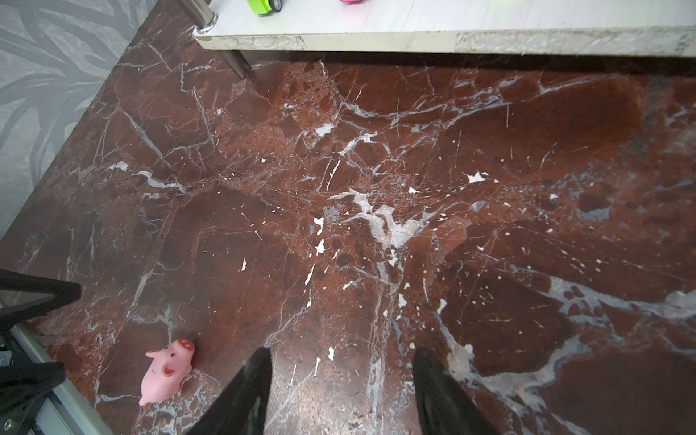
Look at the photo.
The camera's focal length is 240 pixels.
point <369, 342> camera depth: 0.187 metres
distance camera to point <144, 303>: 0.275 metres
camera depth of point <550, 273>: 0.165 metres
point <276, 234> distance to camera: 0.246 metres
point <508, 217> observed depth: 0.184 metres
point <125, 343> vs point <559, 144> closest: point <559, 144>
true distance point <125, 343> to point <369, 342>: 0.268 metres
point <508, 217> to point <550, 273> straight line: 0.043 metres
